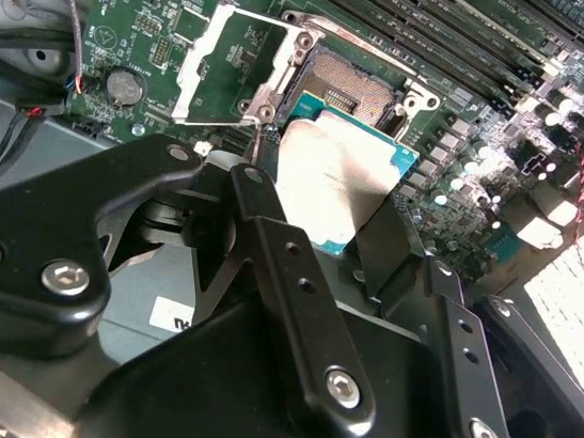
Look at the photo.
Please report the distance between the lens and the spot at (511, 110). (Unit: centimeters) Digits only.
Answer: 23.0
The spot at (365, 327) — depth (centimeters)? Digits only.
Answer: 9.1
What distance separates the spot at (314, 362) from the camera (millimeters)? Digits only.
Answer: 66
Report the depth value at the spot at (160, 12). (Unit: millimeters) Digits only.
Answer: 221
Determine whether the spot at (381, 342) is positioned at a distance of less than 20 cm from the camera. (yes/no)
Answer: yes
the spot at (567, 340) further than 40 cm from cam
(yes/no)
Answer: no
